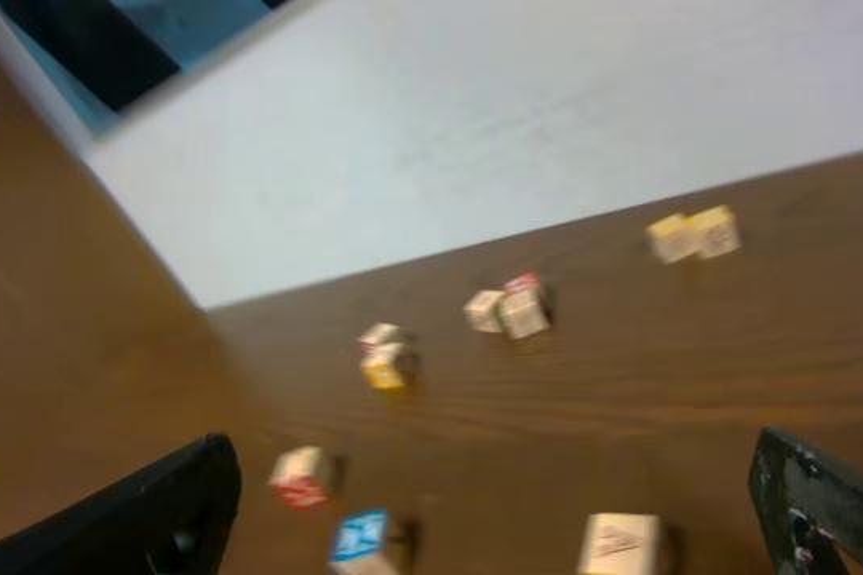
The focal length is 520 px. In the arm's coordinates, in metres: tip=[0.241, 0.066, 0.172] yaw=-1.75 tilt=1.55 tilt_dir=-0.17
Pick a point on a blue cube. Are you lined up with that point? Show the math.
Blue cube: pixel (363, 540)
Spot straight below the gripper: below the picture
Gap right in the picture ≈ -0.144 m
Gap up in the picture ≈ 0.134 m
Picture right, in the arm's axes = (cos(yaw), sin(yaw)) = (cos(-1.75), sin(-1.75)) = (-0.178, -0.984)
Picture up, in the arm's axes = (-sin(yaw), cos(yaw)) = (0.984, -0.178)
Move = gap right * picture right + gap up * picture up = -0.144 * (-0.178, -0.984) + 0.134 * (0.984, -0.178) = (0.157, 0.118) m
New position = tip + move = (0.241, 0.066) + (0.157, 0.118) = (0.398, 0.184) m
Length of the move = sqrt(0.157^2 + 0.118^2) = 0.196 m
Lined up (within 0.02 m)? 0.196 >= 0.02, so no
